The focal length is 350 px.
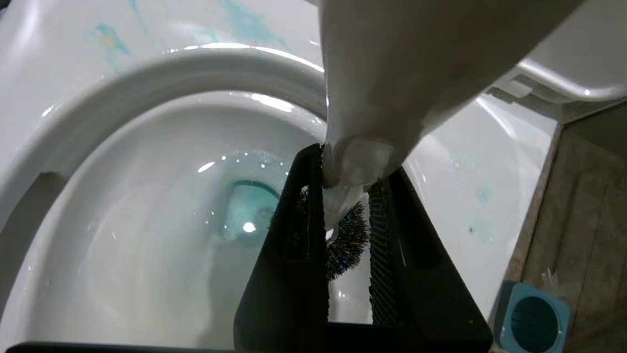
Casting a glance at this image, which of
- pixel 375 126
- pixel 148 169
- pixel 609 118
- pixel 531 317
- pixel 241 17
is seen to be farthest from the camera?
pixel 609 118

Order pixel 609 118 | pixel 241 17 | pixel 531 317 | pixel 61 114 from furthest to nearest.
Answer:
pixel 609 118 → pixel 531 317 → pixel 241 17 → pixel 61 114

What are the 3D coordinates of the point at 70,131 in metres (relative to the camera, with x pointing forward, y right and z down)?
(0.239, -0.167, -0.031)

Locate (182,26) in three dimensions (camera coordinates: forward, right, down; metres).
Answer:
(0.245, -0.092, -0.105)

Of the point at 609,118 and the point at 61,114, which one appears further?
the point at 609,118

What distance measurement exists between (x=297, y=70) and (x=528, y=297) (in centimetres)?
49.4

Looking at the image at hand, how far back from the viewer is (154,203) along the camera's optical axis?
0.346 meters

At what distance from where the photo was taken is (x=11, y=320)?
247 mm

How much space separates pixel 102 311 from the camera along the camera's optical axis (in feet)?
1.039

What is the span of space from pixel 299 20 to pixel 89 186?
0.216 metres

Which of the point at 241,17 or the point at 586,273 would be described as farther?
the point at 586,273

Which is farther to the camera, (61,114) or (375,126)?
(61,114)

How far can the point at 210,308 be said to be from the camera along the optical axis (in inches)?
14.50

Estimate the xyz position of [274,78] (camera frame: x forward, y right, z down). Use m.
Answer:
(0.283, -0.031, -0.079)

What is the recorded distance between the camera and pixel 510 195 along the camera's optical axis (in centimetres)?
27.3

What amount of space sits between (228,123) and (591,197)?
0.794 metres

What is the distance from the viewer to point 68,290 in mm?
291

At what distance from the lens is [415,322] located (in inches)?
2.84

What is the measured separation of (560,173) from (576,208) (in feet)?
0.296

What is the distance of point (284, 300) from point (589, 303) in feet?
2.829

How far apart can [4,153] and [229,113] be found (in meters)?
0.163

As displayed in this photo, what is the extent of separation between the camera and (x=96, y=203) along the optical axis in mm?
301

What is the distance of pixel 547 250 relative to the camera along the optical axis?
0.680 meters
